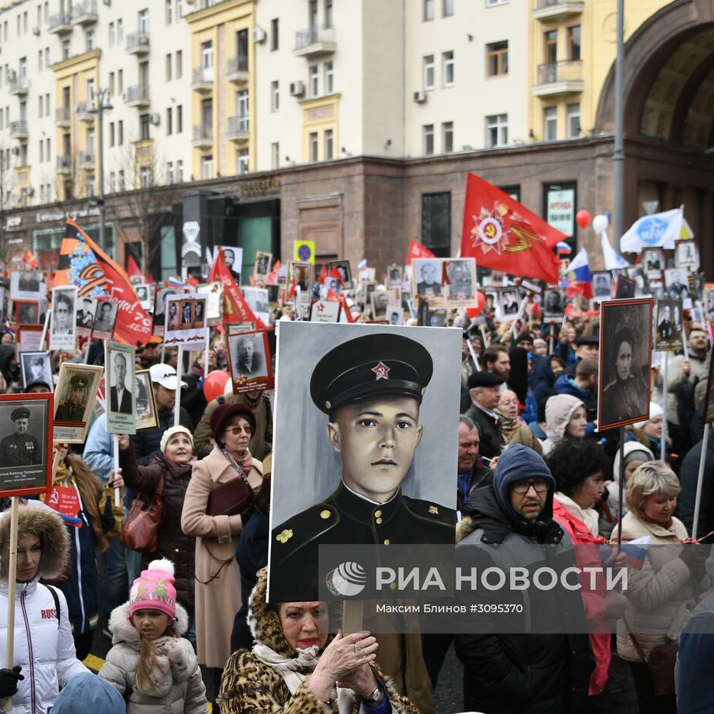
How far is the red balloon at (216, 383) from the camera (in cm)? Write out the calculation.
Opposite edges: (221, 370), (207, 401)
Real size ≈ 32.3 cm
Size in the image = √((221 - 207)² + (401 - 370)²) = 34 px
Focal length ≈ 1070 px
Depth = focal length × real size / size in the image = 1070 × 32.3 / 34 = 1016.5 cm
